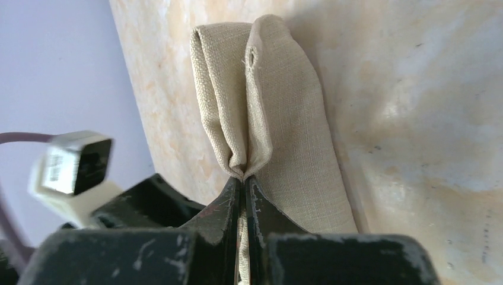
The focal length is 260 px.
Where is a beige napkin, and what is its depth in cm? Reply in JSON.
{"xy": [259, 88], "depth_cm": 11.9}
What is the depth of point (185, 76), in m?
0.312
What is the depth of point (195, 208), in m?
0.228
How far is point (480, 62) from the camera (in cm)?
8.8
